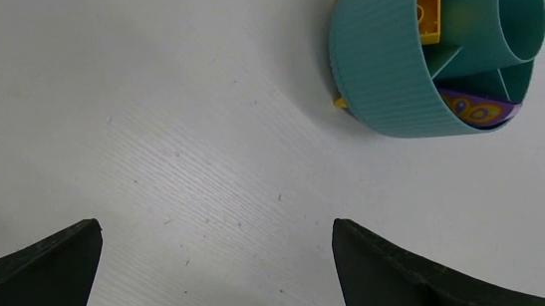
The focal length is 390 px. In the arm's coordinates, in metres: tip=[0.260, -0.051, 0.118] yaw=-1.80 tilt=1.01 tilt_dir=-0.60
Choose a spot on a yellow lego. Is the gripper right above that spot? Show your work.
Yellow lego: pixel (427, 12)
Spot straight below the gripper: (131, 214)
Gap right in the picture ~ 0.166 m
Gap up in the picture ~ 0.128 m
Picture right, in the arm's axes = (cos(yaw), sin(yaw)) = (cos(-1.80), sin(-1.80)) = (-0.227, -0.974)
Picture up, in the arm's axes = (-sin(yaw), cos(yaw)) = (0.974, -0.227)
Move = gap right * picture right + gap up * picture up = 0.166 * (-0.227, -0.974) + 0.128 * (0.974, -0.227) = (0.087, -0.191) m
New position = tip + move = (0.260, -0.051) + (0.087, -0.191) = (0.347, -0.242) m
Distance to move = sqrt(0.087**2 + (-0.191)**2) = 0.210 m
Lined up (within 0.02 m)? 0.210 >= 0.02, so no
